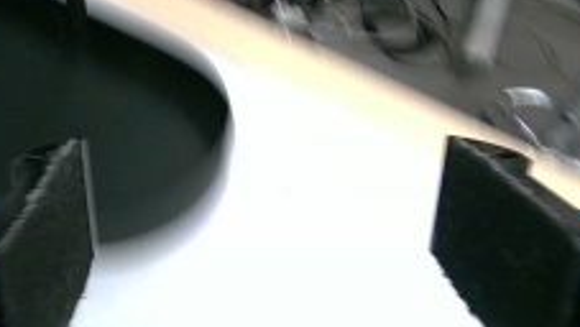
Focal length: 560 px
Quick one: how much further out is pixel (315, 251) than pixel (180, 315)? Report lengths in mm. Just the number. 38
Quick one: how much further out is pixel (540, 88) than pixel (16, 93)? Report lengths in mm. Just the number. 1257
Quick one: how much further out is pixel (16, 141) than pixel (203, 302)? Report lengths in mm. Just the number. 44
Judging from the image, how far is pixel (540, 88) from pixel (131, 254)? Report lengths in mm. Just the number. 1526
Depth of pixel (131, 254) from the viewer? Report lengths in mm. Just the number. 265
